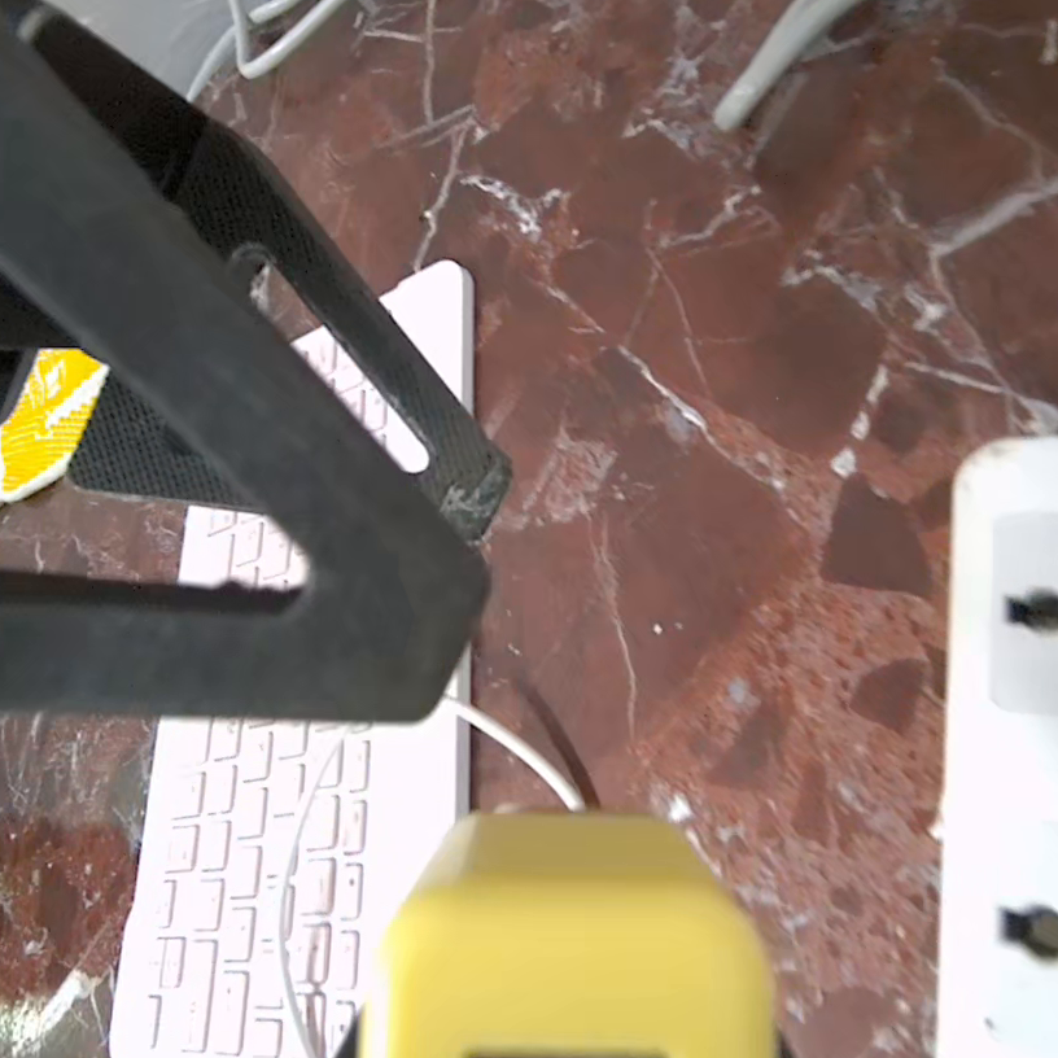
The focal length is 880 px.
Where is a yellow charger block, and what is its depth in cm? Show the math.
Location: (624, 938)
Edges: (361, 1036), (775, 1036)
Size in the image = 775 − 361 = 414 px
Actual size ≈ 2.6 cm
Distance = focal length × actual size ÷ size in the image = 880 × 2.6 ÷ 414 = 5.5 cm
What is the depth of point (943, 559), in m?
0.197
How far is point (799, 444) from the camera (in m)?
0.226
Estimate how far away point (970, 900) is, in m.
0.147
